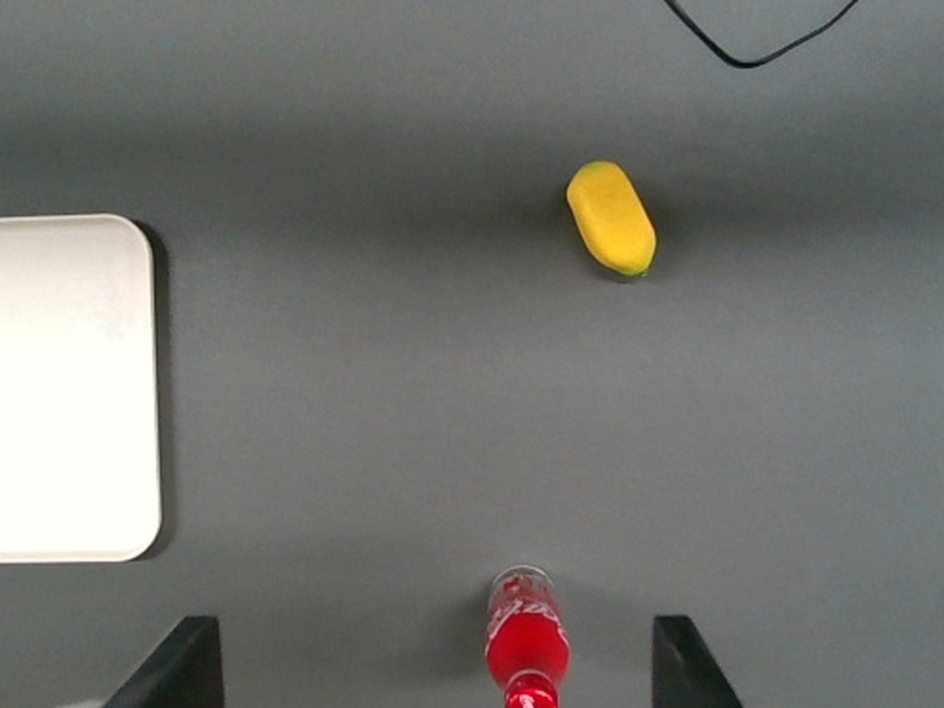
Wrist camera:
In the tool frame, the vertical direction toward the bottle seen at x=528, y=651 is down.
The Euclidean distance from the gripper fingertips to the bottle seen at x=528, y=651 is 11.0 in.
